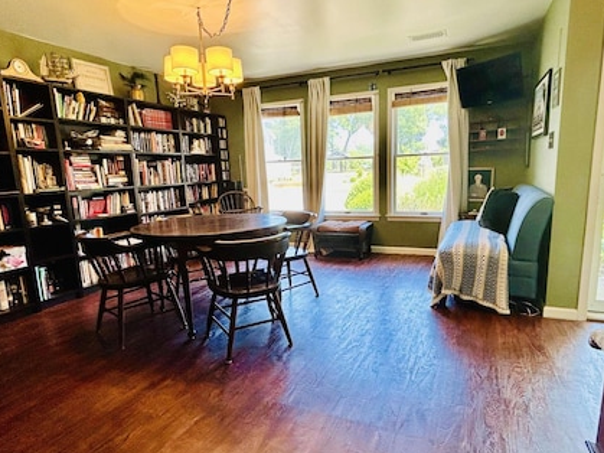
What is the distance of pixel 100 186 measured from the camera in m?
3.85

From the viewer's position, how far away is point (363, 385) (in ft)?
6.40

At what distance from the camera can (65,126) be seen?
374 cm

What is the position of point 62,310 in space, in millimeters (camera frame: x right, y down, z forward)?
(-2199, 782, 3314)

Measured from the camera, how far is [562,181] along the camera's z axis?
2585 millimetres

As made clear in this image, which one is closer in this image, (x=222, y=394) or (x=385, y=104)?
(x=222, y=394)

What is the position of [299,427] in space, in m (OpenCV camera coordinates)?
(-0.01, 0.95, 1.65)

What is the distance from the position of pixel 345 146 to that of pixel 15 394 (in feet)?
14.0

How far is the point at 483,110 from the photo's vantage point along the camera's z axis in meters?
4.20

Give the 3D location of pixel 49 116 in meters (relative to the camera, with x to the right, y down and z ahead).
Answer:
(-2.35, -1.03, 3.42)

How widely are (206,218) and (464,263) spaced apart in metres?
2.30

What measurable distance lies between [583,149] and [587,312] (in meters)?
1.24

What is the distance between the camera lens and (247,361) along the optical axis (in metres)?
2.26

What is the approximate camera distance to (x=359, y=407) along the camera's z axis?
1766 millimetres

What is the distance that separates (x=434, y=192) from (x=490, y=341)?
263 cm

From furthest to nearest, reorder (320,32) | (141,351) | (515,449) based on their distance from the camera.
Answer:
1. (320,32)
2. (141,351)
3. (515,449)

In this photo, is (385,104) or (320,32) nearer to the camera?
(320,32)

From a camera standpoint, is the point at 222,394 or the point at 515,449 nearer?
the point at 515,449

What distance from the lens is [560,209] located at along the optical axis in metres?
2.61

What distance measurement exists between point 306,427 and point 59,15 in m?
3.65

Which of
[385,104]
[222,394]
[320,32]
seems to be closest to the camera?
[222,394]

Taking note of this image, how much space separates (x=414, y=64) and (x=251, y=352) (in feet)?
13.0

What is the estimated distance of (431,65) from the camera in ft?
14.4
